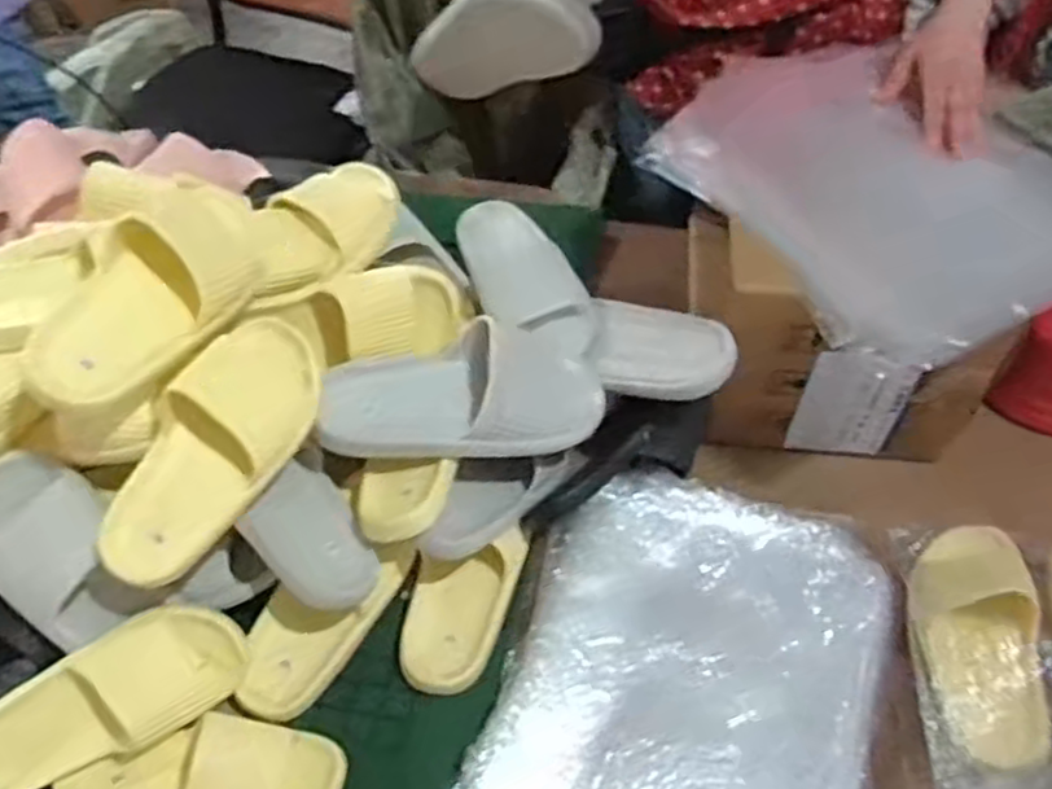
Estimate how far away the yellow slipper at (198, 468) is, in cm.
73.1
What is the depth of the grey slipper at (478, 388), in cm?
84.3
